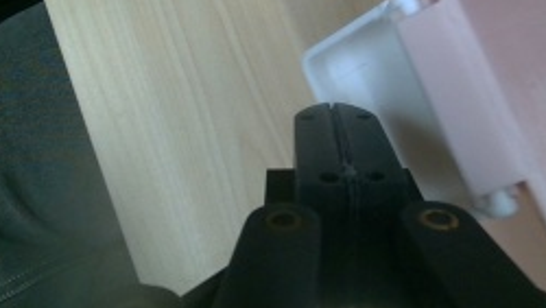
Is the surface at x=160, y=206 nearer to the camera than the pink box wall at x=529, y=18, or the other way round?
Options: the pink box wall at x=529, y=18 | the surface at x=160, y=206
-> the pink box wall at x=529, y=18
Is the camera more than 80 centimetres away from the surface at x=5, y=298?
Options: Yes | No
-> No
